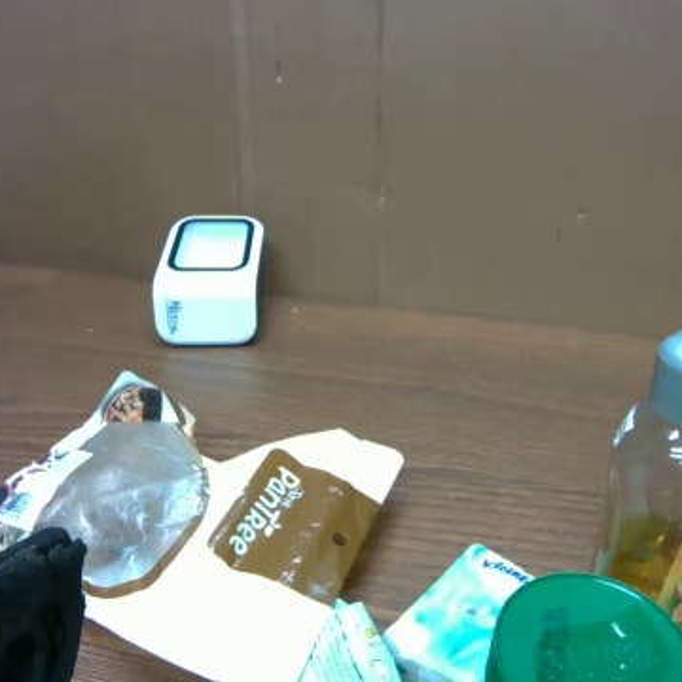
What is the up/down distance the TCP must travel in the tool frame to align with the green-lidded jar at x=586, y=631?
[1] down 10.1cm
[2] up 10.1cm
1
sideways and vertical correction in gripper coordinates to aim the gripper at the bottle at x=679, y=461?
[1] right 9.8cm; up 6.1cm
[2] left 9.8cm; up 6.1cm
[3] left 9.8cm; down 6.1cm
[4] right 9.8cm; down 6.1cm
4
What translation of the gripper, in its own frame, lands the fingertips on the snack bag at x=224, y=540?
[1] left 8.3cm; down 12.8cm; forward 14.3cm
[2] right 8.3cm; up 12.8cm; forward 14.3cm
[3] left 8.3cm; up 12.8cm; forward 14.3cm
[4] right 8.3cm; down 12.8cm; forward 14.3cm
1
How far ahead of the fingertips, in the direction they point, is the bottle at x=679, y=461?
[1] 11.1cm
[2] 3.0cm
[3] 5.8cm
1
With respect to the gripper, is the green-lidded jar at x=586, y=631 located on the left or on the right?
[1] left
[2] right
2
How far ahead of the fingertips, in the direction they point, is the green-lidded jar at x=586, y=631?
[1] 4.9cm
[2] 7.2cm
2
